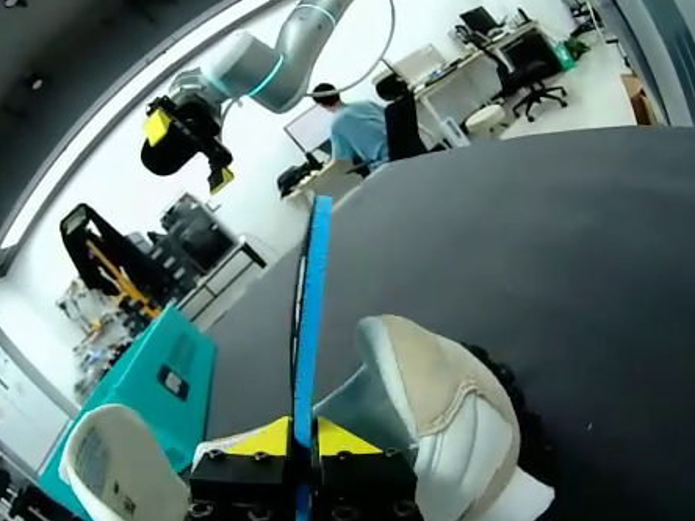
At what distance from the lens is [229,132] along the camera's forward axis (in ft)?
9.291

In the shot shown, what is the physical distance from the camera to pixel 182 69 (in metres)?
2.641

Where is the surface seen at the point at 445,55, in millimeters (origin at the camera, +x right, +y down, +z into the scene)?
(1263, -2511, 3370)

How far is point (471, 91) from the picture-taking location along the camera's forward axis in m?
3.573

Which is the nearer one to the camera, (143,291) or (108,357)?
(143,291)

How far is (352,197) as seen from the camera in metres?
0.915

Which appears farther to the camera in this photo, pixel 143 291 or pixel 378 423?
pixel 143 291

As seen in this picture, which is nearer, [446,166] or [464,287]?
[464,287]

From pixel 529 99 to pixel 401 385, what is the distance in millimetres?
3627

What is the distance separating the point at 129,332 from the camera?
2502 mm

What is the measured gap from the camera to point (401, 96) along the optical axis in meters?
1.941

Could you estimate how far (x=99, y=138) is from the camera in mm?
2430

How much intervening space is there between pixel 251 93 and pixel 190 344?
47.2cm

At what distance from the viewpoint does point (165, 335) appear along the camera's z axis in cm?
50.0

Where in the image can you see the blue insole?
(312, 301)

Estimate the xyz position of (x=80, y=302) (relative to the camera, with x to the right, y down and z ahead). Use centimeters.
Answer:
(-271.6, 37.2, 256.7)

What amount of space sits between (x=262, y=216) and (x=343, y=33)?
222.6cm

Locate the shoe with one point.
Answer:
(448, 401)

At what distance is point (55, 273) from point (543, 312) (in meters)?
3.832
